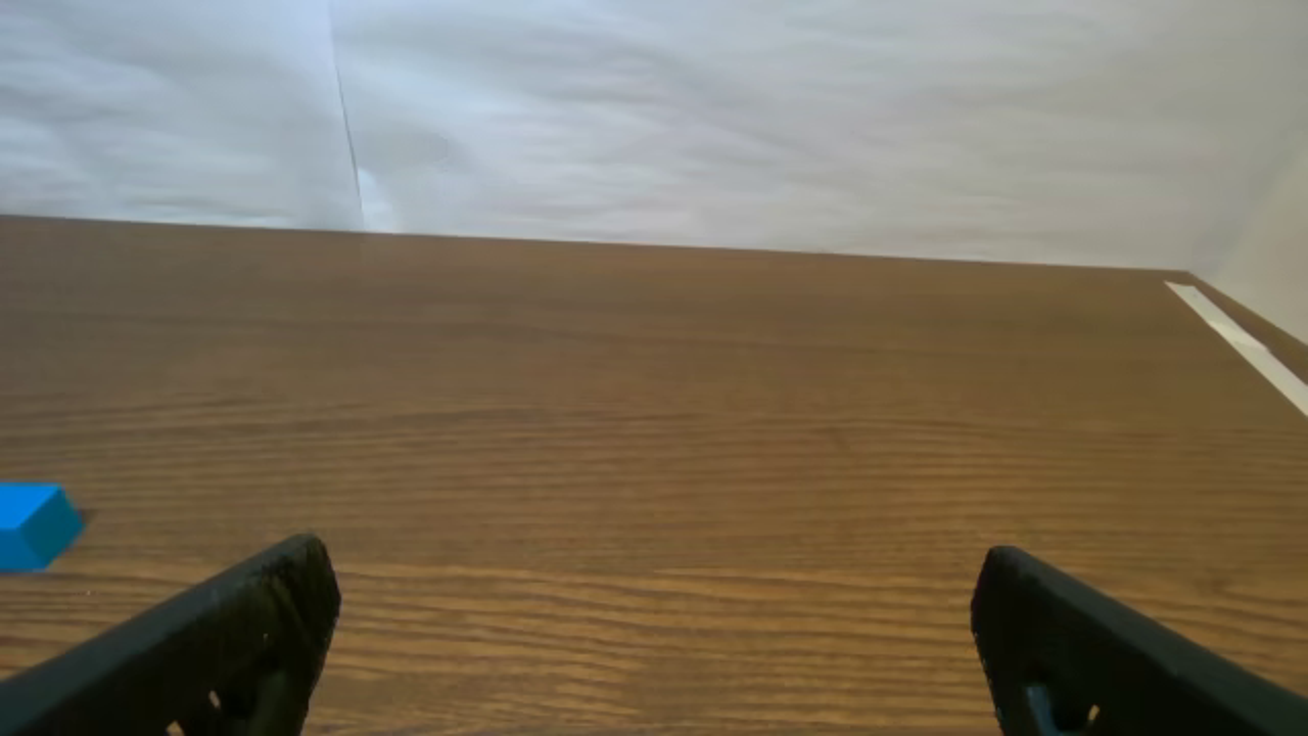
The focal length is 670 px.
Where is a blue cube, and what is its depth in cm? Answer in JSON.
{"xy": [37, 518], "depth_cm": 28.3}
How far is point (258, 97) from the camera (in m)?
0.547
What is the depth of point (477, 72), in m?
0.537
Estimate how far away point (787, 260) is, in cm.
61.1
